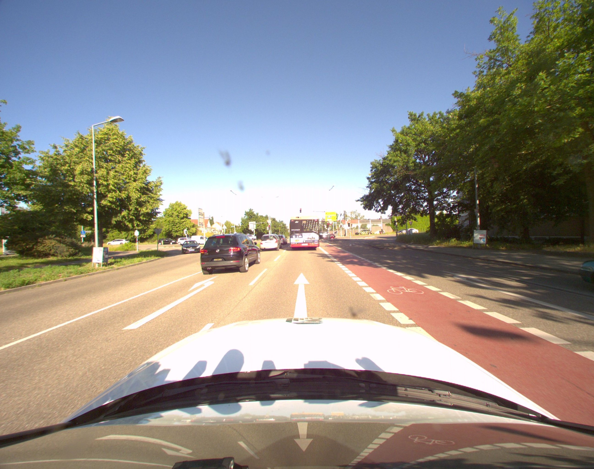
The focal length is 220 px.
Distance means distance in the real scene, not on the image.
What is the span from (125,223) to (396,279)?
17139 millimetres

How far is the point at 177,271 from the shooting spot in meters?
11.1

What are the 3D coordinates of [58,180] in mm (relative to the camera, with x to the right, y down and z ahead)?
(-13986, -3009, 12823)

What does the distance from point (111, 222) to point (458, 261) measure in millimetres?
20747

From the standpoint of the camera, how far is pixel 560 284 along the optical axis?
6.05 m

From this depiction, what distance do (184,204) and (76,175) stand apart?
59.7 meters

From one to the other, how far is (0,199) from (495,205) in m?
31.0

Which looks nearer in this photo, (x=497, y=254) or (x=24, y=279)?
(x=24, y=279)

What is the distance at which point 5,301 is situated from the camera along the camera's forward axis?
266 inches

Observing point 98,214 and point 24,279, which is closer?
point 24,279

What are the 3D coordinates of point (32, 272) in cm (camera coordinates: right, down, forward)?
(-1244, 182, 1028)

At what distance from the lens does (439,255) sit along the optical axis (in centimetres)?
1305

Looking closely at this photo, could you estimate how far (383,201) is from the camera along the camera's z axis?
24163 millimetres

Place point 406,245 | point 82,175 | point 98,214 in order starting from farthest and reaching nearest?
point 406,245 > point 98,214 > point 82,175

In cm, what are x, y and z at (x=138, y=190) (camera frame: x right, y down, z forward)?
(-1118, -291, 1526)

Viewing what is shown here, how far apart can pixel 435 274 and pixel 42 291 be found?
46.2 ft

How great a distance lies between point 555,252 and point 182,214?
73365 mm

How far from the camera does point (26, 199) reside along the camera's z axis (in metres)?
15.5

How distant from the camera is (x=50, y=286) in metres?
8.88

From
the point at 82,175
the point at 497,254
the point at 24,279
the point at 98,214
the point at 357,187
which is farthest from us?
the point at 357,187

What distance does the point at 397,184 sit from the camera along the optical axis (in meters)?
23.9

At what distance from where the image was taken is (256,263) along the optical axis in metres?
11.7

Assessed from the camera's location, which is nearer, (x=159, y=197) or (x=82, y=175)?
(x=82, y=175)
